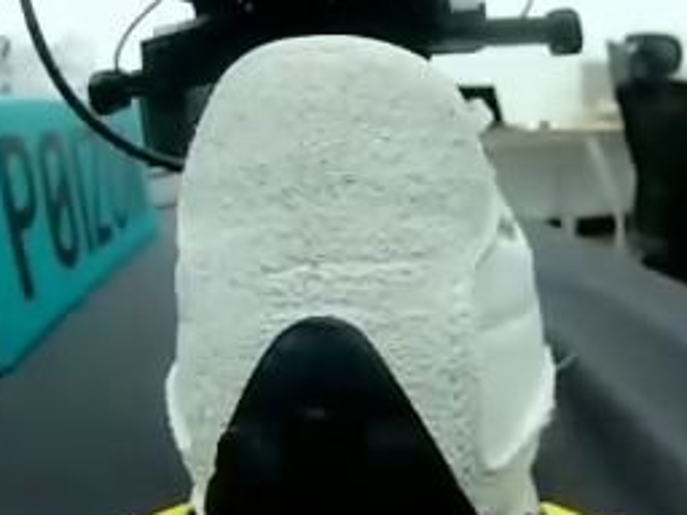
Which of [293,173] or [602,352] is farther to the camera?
[602,352]

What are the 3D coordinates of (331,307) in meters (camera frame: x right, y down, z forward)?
(-0.002, 0.007, 0.076)

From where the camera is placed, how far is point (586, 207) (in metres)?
3.386

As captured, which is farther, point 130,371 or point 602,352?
point 130,371

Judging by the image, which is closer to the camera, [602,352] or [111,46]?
[602,352]

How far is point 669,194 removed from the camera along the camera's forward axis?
66.68 inches

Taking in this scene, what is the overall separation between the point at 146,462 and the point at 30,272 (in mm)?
202

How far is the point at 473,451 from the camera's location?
7.4 centimetres

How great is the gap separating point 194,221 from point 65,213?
0.359 m

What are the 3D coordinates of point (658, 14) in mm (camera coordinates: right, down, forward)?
(2011, -1632, 3041)

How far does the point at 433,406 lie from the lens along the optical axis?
7.4cm

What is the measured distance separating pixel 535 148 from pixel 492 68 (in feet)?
1.835

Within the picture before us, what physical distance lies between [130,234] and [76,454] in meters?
0.375

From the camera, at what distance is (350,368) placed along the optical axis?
0.071m

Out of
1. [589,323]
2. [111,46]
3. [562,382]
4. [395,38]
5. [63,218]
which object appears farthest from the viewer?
[111,46]

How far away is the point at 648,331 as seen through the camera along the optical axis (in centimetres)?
24.3

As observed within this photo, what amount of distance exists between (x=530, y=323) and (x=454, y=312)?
0.016 meters

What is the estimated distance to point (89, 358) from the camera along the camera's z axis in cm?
28.5

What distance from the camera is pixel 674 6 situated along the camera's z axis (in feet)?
9.957

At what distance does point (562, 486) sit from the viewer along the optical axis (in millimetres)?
145

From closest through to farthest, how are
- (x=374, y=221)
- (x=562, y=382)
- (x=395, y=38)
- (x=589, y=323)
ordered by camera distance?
(x=374, y=221) < (x=395, y=38) < (x=562, y=382) < (x=589, y=323)

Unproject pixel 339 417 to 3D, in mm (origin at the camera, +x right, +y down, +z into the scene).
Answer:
(-1, 20, 69)
